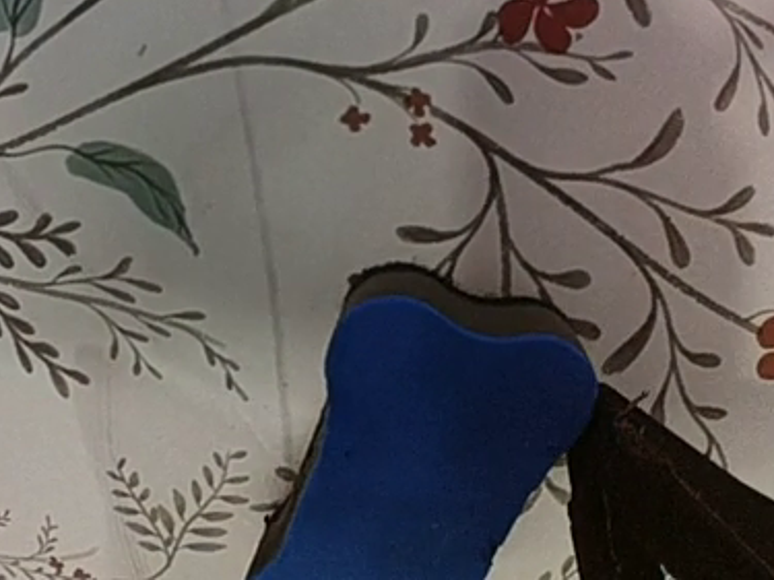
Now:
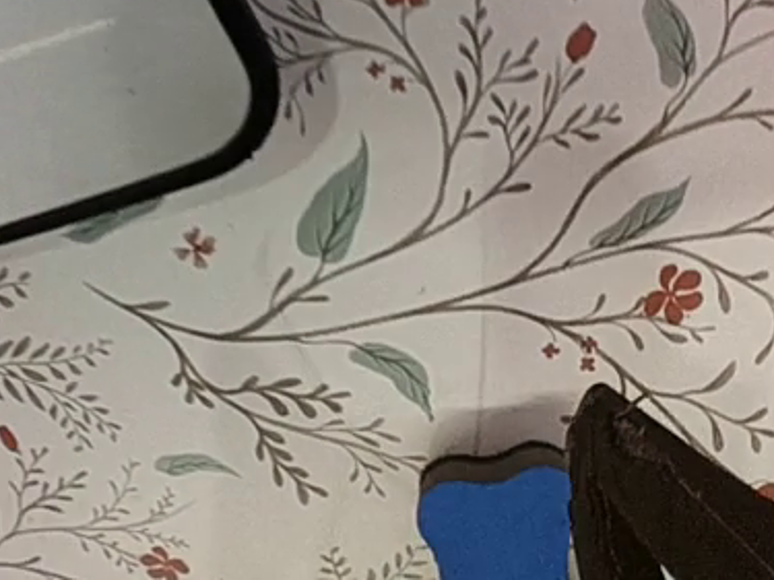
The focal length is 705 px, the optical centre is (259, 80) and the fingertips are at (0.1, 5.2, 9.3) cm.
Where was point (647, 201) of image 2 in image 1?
out of view
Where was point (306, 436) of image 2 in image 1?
[41, 295]
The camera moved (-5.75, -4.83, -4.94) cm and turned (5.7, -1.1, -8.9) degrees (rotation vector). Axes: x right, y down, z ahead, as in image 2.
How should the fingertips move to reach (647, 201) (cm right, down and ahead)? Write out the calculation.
In image 1: out of view, so can't triangulate
Estimated depth ≈ 15.4 cm
Right of the camera ≈ 9.6 cm
Down from the camera ≈ 3.0 cm
Offset = (right, down, depth) − fingertips = (9.6, 3.0, 15.4) − (0.1, 5.2, 9.3) = (9.5, -2.2, 6.1) cm
Between the fingers? no
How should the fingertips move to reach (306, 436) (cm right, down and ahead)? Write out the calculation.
In image 1: (41, 295)
Lens distortion: large, but it mostly cancels out here
Without the rotation = (41, 295) rotated by (-5.7, 1.1, 8.9) degrees = (12, 335)
Disparity in x = 12 − 306 = -294 px
Pixels from centre = 12 − 259 = -247 px
Depth = (focal length × move right − pixels from centre × move ahead) ÷ disparity = (705 × (-5.75) − (-247) × (-4.94)) ÷ (-294) = (-4053.75 − 1220.18) ÷ (-294) = -5273.93 ÷ (-294) = 17.9 cm
Right of the camera ≈ 1.3 cm
Down from the camera ≈ 9.9 cm
Offset = (right, down, depth) − fingertips = (1.3, 9.9, 17.9) − (0.1, 5.2, 9.3) = (1.2, 4.7, 8.6) cm
Between the fingers? no
